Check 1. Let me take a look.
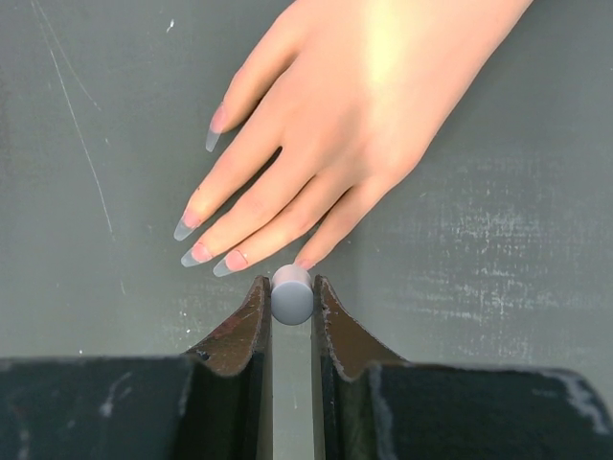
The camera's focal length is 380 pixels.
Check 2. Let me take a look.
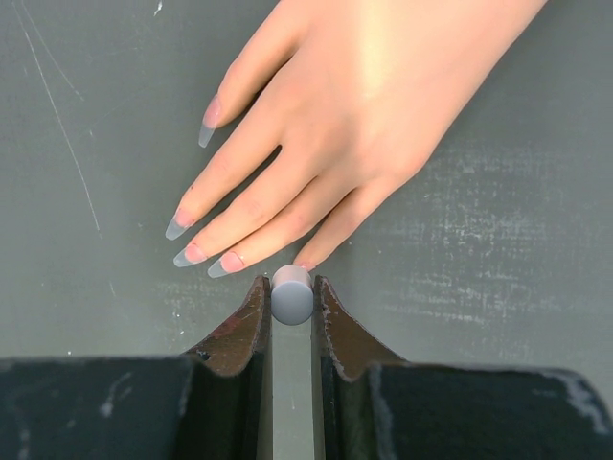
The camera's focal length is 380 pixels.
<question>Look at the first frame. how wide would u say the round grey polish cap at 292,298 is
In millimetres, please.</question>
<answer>I'd estimate 14 millimetres.</answer>
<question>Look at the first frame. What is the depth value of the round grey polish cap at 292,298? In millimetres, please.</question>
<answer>Around 126 millimetres.</answer>
